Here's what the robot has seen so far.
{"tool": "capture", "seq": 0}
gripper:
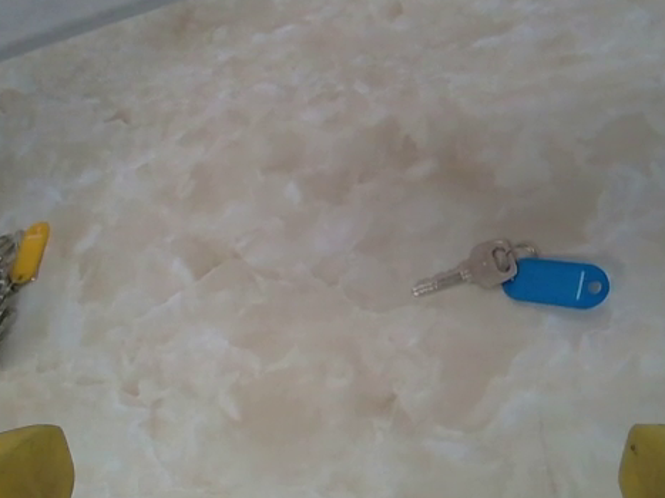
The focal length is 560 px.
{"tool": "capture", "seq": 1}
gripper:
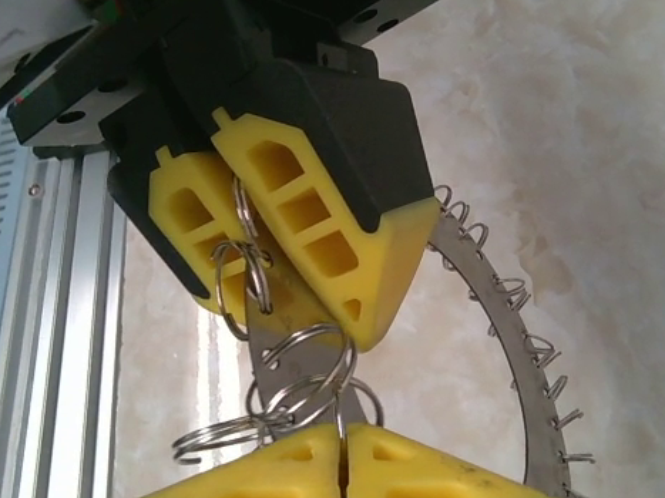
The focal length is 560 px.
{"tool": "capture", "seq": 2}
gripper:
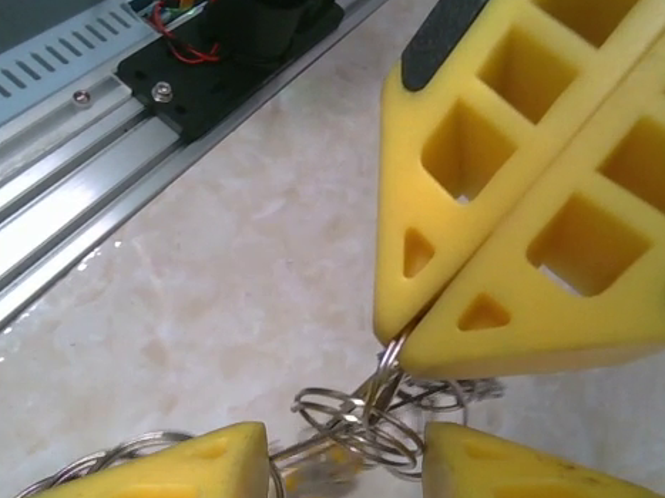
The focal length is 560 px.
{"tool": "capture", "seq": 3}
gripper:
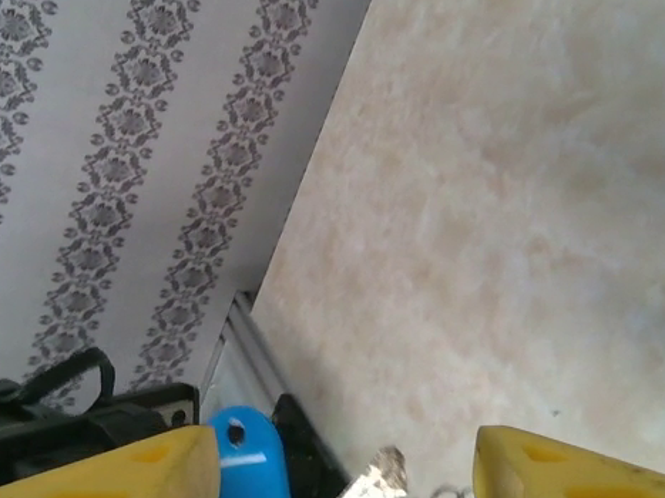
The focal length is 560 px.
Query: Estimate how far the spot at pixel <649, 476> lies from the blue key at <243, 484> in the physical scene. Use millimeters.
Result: about 81 millimetres
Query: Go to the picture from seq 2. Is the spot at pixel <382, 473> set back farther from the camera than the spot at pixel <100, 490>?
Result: yep
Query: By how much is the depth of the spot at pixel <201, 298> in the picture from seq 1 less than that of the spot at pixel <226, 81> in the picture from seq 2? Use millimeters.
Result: 253 millimetres
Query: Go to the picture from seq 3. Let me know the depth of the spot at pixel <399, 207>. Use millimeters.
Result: about 524 millimetres
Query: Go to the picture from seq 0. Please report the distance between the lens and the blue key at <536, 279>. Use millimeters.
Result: about 261 millimetres
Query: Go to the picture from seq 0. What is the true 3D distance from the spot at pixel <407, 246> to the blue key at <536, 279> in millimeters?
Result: about 70 millimetres
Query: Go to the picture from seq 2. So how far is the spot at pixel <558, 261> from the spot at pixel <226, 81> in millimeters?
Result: about 350 millimetres
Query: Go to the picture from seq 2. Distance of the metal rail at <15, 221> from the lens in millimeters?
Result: about 309 millimetres
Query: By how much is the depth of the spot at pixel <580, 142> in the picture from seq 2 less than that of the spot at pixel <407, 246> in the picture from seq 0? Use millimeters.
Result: 236 millimetres
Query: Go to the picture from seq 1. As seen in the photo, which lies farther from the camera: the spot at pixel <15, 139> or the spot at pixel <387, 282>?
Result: the spot at pixel <15, 139>
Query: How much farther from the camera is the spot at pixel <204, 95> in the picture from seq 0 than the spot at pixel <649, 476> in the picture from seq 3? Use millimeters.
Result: 342 millimetres
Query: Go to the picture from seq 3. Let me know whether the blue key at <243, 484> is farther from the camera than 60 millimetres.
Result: yep
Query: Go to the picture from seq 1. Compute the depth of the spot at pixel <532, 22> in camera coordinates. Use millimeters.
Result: about 420 millimetres
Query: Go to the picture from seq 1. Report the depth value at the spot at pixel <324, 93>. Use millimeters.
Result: about 109 millimetres
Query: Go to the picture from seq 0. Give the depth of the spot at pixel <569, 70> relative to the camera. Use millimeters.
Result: about 308 millimetres
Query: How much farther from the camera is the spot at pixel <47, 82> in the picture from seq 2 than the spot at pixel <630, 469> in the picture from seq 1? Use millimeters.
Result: 62 millimetres
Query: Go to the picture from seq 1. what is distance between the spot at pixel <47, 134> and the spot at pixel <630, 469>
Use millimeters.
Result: about 306 millimetres
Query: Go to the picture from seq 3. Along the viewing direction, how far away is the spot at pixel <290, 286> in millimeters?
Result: about 668 millimetres
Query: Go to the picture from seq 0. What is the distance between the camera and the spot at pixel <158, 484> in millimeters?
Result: about 298 millimetres
